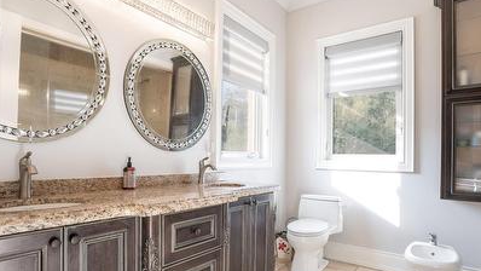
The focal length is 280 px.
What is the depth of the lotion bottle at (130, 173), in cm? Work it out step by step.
Opposite edges: (129, 156), (129, 189)
Physical size ≈ 20.2 cm
Size in pixels = 189 - 156 = 33 px
Distance from the camera = focal length × physical size / size in pixels = 280 × 20.2 / 33 = 171.4 cm
